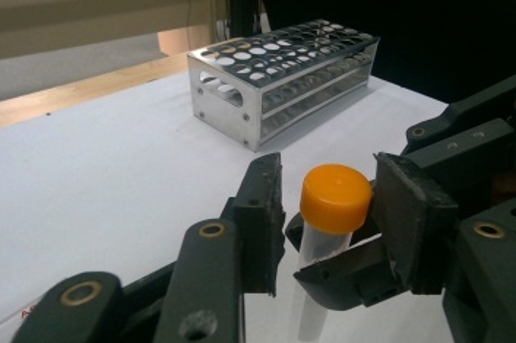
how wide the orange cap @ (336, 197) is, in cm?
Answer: 2.0cm
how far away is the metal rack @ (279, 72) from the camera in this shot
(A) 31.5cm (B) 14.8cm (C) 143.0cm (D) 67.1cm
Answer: (A) 31.5cm
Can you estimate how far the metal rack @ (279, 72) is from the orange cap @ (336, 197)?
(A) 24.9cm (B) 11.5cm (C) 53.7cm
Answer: (A) 24.9cm
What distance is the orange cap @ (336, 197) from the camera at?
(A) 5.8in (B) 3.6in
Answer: (B) 3.6in
